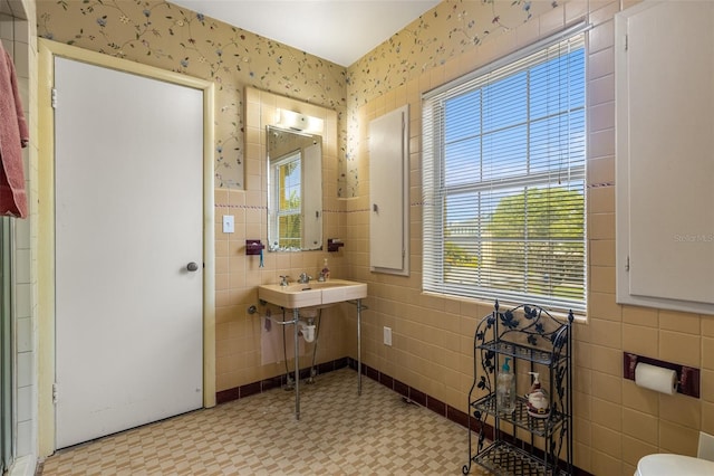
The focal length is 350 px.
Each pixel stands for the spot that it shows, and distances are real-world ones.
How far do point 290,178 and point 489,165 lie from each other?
148 cm

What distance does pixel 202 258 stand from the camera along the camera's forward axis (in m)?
2.36

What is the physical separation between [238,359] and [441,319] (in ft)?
4.78

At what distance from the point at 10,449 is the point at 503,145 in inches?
108

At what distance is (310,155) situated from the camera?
2.88m

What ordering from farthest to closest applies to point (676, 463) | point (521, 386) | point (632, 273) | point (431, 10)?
point (431, 10) > point (521, 386) > point (632, 273) > point (676, 463)

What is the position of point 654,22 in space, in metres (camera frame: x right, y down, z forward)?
(1.15, -0.83, 1.36)

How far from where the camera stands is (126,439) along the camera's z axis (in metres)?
2.02

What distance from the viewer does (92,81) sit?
1988 millimetres

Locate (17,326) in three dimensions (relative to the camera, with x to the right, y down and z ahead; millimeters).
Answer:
(-1552, 405, 1602)

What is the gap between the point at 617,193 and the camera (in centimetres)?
146

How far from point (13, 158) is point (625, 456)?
2.61 metres

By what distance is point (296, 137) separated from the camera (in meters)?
2.79

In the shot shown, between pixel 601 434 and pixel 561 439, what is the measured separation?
16cm

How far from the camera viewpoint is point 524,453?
1.72 m

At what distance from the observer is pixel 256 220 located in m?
2.59

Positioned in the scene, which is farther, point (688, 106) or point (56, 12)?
point (56, 12)

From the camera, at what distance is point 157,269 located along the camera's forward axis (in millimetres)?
2201

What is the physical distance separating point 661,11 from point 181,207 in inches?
101

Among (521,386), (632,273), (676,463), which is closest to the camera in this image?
(676,463)

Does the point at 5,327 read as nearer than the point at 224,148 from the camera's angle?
Yes

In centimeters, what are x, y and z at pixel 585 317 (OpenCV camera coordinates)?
(104, 37, 161)
